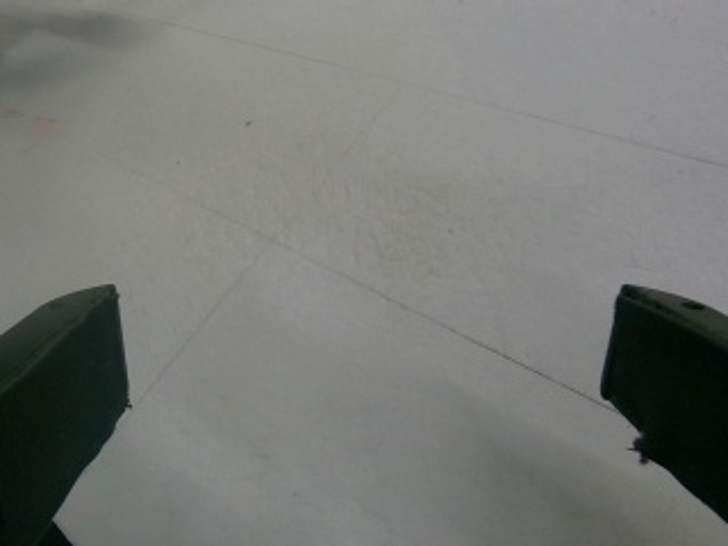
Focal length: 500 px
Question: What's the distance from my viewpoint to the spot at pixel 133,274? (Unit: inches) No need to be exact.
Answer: Approximately 7 inches.

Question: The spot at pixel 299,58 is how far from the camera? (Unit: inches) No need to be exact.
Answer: The camera is 9 inches from the spot at pixel 299,58.

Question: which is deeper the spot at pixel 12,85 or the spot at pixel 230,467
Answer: It's the spot at pixel 12,85.

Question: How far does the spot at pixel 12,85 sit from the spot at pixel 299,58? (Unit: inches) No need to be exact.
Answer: It's about 7 inches.

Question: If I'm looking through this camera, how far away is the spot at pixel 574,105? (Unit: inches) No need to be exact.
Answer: The camera is 8 inches from the spot at pixel 574,105.

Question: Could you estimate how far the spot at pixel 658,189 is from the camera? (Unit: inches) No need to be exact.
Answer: I'd estimate 7 inches.

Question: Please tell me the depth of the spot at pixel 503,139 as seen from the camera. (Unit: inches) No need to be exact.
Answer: It's about 7 inches away.

